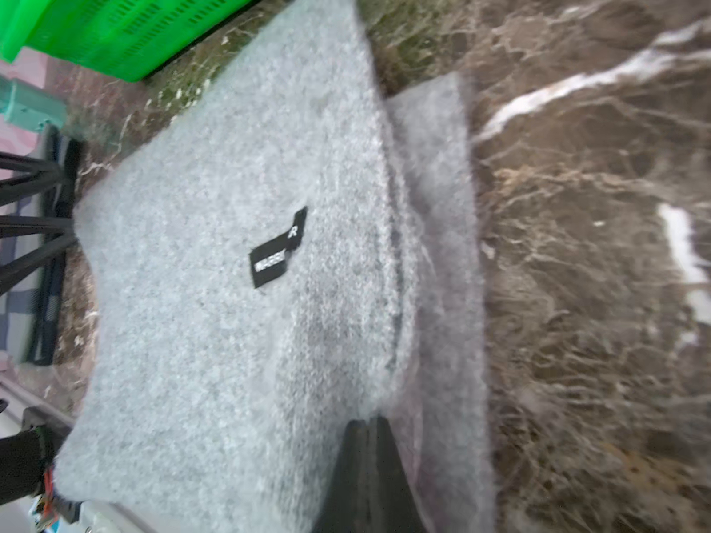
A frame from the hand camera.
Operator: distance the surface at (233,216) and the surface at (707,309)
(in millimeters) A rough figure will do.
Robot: About 195mm.
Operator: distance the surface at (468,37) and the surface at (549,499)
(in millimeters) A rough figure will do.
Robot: About 192mm.
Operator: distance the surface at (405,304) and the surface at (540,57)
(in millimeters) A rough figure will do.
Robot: About 117mm.
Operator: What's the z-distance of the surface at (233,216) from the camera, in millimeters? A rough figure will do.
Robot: About 160mm.
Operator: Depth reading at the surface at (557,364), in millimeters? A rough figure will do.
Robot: About 115mm.
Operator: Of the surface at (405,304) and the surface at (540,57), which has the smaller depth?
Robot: The surface at (405,304).
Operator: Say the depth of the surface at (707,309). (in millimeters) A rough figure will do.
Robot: About 95mm.
